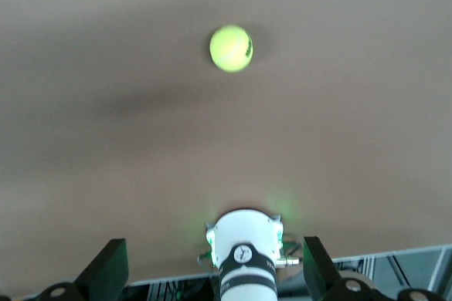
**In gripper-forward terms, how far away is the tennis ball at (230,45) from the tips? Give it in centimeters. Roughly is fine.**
30 cm.

